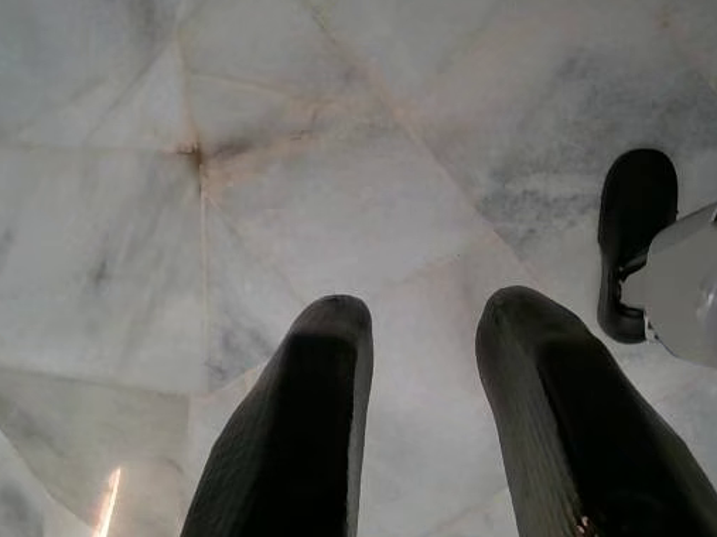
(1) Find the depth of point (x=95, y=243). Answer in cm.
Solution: 77.9 cm
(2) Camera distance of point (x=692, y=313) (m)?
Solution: 0.322 m
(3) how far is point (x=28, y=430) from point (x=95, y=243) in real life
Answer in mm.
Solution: 317 mm
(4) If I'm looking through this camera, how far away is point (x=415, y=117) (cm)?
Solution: 63.6 cm
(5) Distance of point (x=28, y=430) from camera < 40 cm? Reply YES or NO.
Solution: NO
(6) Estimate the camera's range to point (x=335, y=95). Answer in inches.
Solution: 25.8 in
